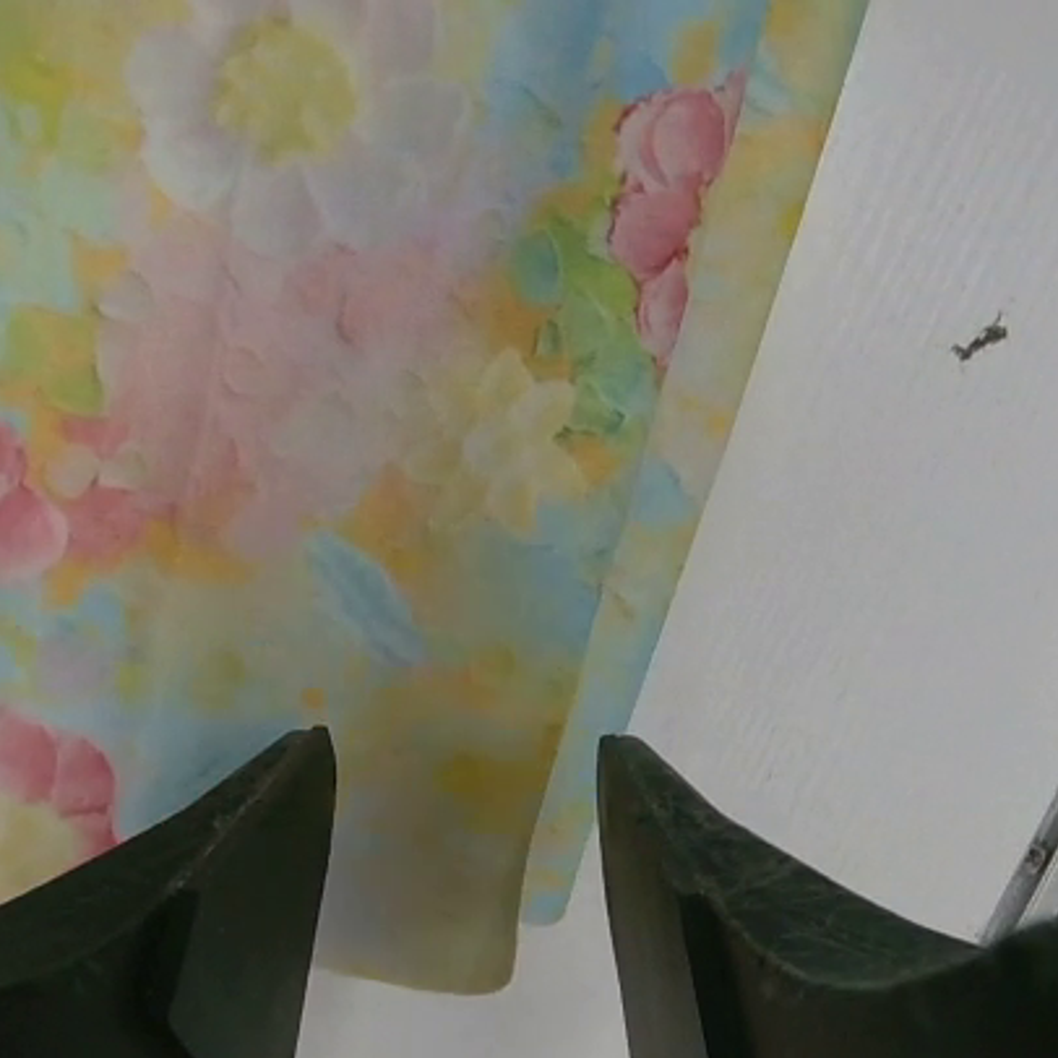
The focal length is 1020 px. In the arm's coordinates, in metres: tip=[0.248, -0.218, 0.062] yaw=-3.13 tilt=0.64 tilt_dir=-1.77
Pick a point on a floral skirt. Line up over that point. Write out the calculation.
Floral skirt: pixel (261, 392)
Where the gripper would land: (447, 703)
Offset right in the image ≈ -0.027 m
Offset up in the image ≈ 0.051 m
Image right, in the arm's axes = (cos(yaw), sin(yaw)) = (cos(-3.13), sin(-3.13)) = (-1.000, -0.012)
Image up, in the arm's axes = (-sin(yaw), cos(yaw)) = (0.012, -1.000)
Move = offset right × image right + offset up × image up = -0.027 × (-1.000, -0.012) + 0.051 × (0.012, -1.000) = (0.028, -0.051) m
New position = tip + move = (0.248, -0.218) + (0.028, -0.051) = (0.276, -0.269) m
Distance to move = √(0.028² + (-0.051)²) = 0.058 m
Lined up to begin with (within 0.02 m)? 0.058 ≥ 0.02, so no
